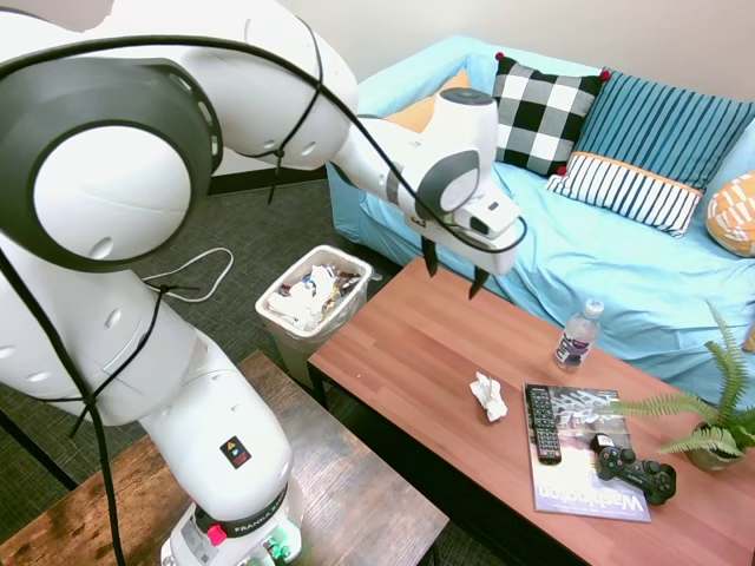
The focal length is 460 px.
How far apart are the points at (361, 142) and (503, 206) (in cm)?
22.0
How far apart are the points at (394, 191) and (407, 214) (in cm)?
21.0
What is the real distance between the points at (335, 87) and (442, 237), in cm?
41.9
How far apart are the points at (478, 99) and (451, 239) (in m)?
0.232
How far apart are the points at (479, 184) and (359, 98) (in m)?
0.291
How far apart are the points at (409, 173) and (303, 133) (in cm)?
21.1
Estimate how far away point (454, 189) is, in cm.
55.2
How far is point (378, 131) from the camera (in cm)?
57.8
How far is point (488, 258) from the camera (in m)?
0.685
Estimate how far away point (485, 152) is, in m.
0.588
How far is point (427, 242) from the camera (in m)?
0.785
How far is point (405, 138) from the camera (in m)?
0.559
